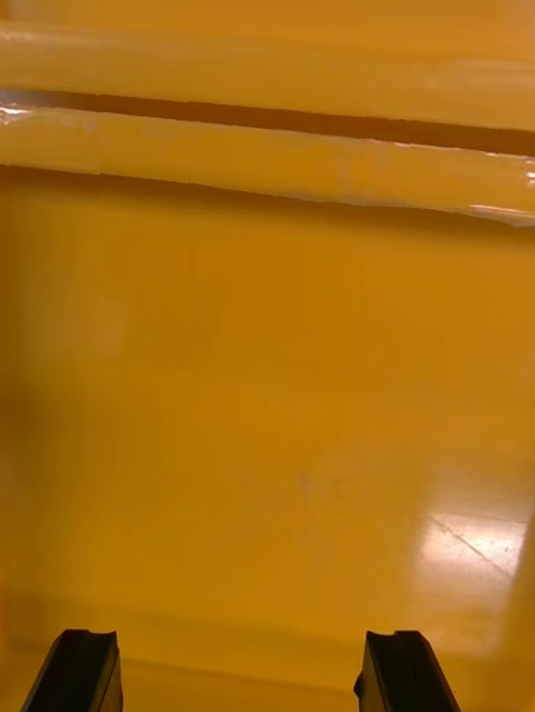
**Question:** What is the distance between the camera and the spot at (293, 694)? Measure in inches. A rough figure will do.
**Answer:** about 12 inches

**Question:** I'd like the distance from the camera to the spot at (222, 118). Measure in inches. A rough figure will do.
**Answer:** about 6 inches

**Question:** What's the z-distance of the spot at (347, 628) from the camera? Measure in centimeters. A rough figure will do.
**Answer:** about 29 centimeters

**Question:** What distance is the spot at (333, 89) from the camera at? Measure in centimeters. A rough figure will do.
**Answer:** about 14 centimeters

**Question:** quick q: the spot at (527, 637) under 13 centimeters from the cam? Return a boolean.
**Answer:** false

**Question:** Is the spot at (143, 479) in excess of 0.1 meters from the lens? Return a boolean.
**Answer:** true

